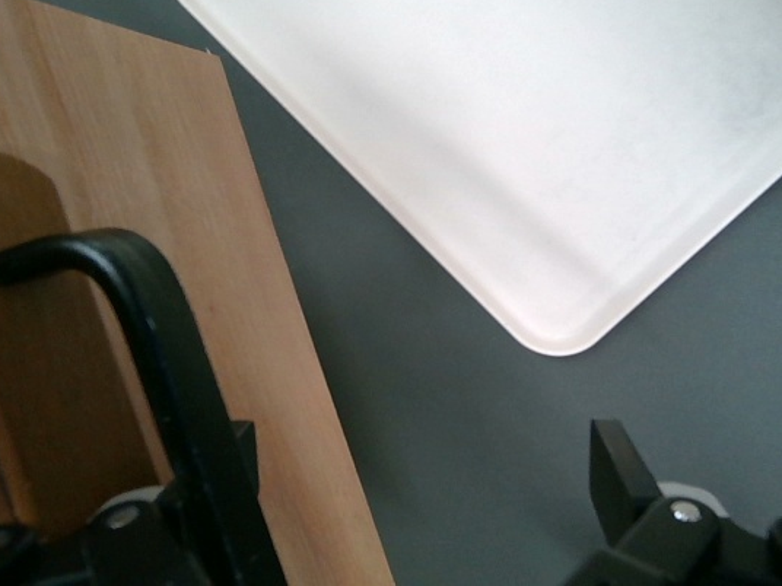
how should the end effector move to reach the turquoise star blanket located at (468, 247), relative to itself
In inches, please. no turquoise star blanket in this image
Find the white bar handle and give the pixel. not in the image
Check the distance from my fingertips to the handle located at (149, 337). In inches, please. about 3.0 inches
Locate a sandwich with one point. not in view
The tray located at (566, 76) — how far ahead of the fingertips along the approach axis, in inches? about 7.5 inches
